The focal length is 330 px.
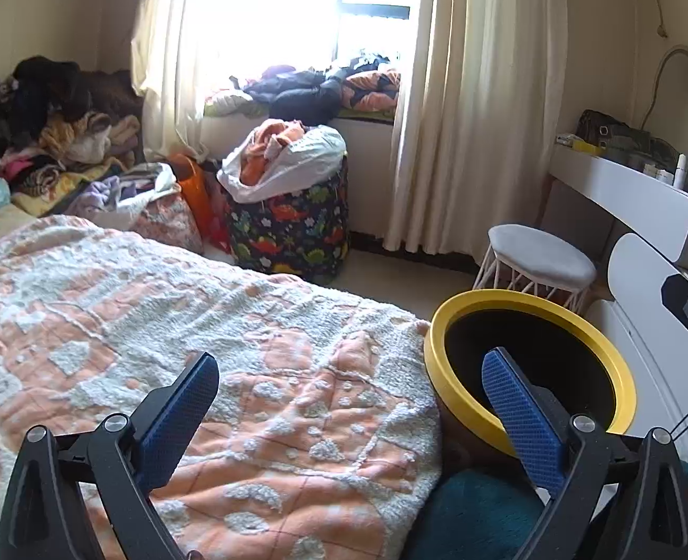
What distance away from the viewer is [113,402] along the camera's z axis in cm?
21.7

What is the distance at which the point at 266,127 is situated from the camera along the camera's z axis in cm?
113.0

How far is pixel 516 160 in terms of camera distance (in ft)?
3.605

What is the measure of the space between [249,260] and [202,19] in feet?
4.239

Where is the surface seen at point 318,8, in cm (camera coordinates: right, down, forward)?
(-17.5, -183.3, 162.9)

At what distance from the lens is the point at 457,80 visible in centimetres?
103.7

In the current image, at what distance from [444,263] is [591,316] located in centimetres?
84.6

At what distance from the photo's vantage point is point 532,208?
48.60 inches

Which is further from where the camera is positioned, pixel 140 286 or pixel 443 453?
pixel 140 286

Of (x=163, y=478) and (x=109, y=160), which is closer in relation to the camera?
(x=163, y=478)

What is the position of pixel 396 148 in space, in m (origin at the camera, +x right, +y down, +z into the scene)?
(0.213, -0.531, 1.235)

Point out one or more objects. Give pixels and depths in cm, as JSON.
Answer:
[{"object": "teal cushion", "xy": [479, 528], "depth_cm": 16.7}]

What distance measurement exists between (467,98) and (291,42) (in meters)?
1.364

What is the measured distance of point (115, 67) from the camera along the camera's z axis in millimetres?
1325

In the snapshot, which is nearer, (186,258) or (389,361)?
(389,361)

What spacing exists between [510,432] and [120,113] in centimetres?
196.3

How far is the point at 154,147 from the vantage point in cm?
144.1

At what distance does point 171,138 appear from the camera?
141.6cm
